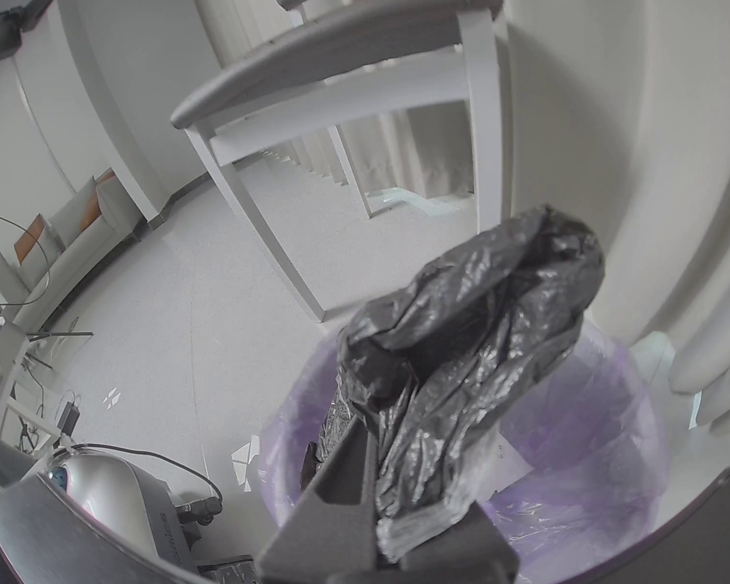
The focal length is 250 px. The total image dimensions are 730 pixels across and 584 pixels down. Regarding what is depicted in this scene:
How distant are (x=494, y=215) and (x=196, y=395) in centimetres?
67.3

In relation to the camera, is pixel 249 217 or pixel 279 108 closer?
pixel 279 108

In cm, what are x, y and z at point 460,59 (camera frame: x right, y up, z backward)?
(7.0, 17.7, -13.8)

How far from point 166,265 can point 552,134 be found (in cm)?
151.5

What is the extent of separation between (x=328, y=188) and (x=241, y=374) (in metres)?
0.819

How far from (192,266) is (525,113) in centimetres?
119.1

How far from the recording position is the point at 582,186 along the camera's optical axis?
0.246 m

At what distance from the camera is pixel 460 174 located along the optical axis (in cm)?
59.8

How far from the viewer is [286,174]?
137.5 centimetres

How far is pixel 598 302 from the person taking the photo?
305mm

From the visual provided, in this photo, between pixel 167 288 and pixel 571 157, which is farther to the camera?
pixel 167 288

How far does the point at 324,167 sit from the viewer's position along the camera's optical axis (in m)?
1.091

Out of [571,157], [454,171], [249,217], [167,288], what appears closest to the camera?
[571,157]

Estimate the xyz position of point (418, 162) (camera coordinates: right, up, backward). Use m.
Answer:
(0.138, 0.341, -0.604)

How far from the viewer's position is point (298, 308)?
0.586m

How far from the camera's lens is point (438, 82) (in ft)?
0.516

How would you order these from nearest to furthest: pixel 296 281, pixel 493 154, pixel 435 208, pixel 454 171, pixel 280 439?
pixel 280 439 → pixel 493 154 → pixel 296 281 → pixel 454 171 → pixel 435 208

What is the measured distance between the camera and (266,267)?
29.96 inches

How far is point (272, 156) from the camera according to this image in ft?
6.107

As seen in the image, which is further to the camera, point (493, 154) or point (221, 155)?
point (221, 155)

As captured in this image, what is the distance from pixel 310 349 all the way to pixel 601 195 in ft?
1.822

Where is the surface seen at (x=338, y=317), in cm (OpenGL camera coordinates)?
(-5.6, -5.5, -52.9)

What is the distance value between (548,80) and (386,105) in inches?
7.60
